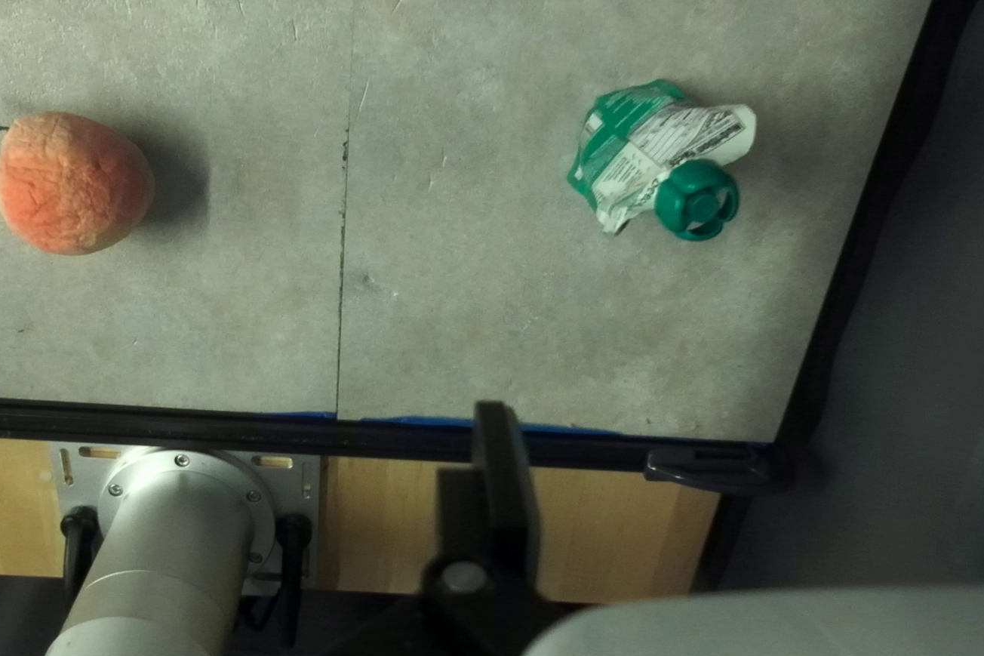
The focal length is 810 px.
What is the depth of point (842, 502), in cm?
51.7
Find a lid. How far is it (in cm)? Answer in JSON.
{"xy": [696, 199], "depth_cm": 32.2}
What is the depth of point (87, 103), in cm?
45.1
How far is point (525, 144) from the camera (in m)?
0.463
